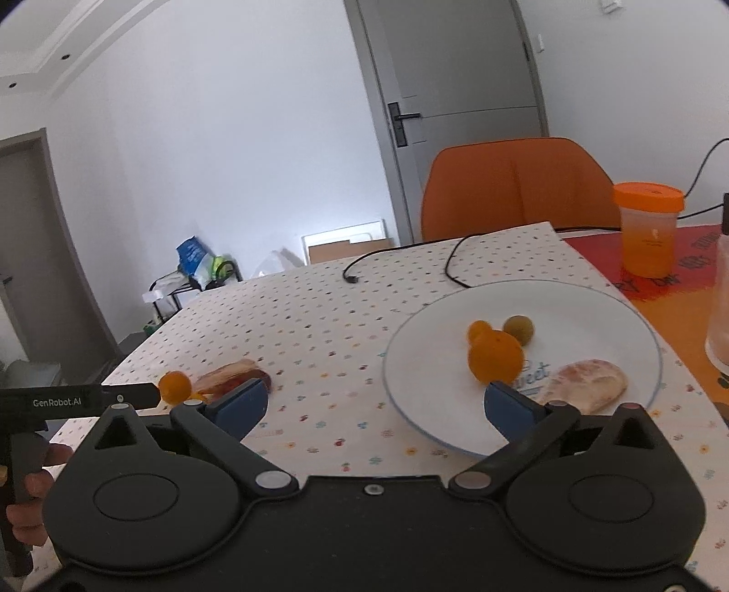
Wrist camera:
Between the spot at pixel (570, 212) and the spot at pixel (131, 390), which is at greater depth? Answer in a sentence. Of the spot at pixel (570, 212) and the spot at pixel (131, 390), the one sitting further away is the spot at pixel (570, 212).
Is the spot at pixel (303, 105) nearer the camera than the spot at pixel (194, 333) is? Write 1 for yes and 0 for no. 0
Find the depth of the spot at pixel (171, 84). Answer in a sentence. The spot at pixel (171, 84) lies at roughly 1.47 m from the camera.
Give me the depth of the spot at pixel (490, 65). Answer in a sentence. The spot at pixel (490, 65) appears at a camera distance of 1.32 m.
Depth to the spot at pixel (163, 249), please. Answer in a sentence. From the viewpoint of this photo, the spot at pixel (163, 249) is 1.97 m away.
